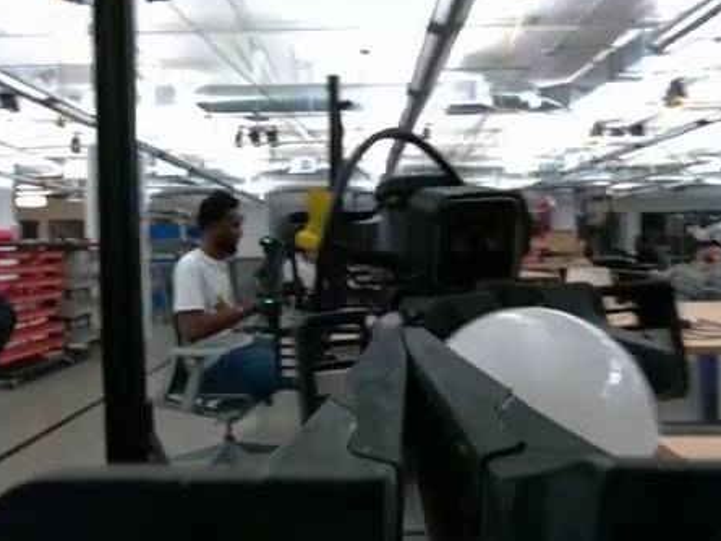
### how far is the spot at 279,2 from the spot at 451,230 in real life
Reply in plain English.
3.87 meters or so.

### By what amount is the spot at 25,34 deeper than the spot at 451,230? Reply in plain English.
Approximately 3.31 meters.

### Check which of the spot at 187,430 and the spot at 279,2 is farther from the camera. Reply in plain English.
the spot at 279,2

